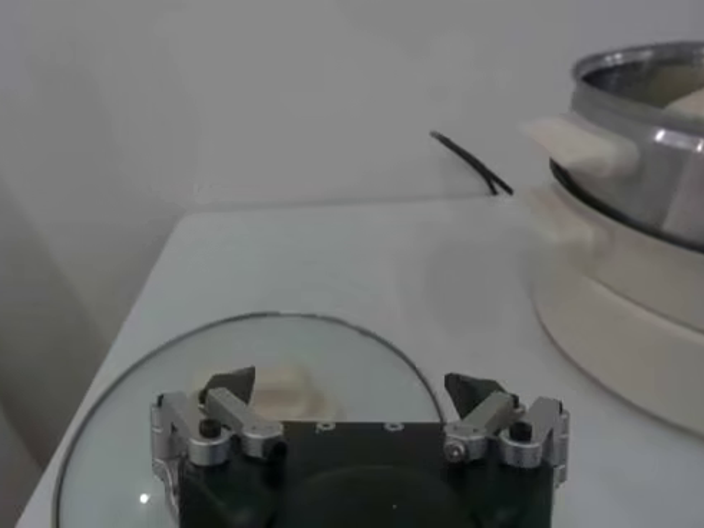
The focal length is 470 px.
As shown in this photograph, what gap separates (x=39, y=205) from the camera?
2.079 feet

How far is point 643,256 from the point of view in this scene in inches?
12.97

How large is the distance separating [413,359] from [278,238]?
0.862 feet

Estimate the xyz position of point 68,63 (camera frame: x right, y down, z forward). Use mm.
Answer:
(-342, -240, 545)

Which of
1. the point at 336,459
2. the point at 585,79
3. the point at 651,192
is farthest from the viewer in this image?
the point at 585,79

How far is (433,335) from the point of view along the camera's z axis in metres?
0.460

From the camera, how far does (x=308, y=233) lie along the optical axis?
2.038ft

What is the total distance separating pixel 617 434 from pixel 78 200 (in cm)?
68.0

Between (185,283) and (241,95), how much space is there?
246 millimetres

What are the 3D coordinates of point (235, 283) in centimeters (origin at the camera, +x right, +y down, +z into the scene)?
(-13.3, 2.2, 52.9)

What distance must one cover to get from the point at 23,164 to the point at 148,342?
353 mm

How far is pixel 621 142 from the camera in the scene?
0.315 meters

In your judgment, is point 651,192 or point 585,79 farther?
point 585,79

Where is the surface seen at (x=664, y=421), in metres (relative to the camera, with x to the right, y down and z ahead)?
(0.241, 0.122, 0.375)

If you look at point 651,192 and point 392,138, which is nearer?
point 651,192

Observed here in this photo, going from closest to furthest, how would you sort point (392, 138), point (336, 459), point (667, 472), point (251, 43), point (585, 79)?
1. point (336, 459)
2. point (667, 472)
3. point (585, 79)
4. point (251, 43)
5. point (392, 138)

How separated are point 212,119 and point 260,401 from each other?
0.405 m

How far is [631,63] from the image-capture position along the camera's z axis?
42.7 cm

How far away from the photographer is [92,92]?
22.22 inches

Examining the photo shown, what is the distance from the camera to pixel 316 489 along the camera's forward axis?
131 mm

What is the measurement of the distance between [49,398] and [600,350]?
2.938 ft

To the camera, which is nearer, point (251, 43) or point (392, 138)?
point (251, 43)

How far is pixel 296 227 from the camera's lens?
25.05 inches
